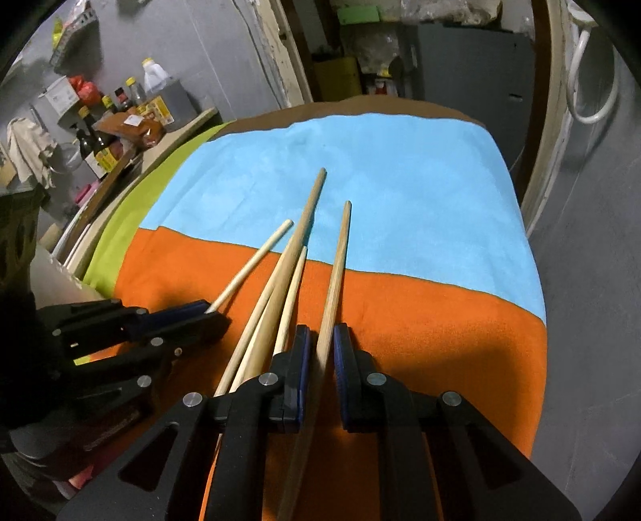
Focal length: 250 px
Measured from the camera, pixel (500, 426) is seven centimetres away.
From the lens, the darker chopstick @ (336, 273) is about thirteen centimetres away.
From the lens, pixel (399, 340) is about eleven centimetres away.
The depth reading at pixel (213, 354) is thirteen centimetres.
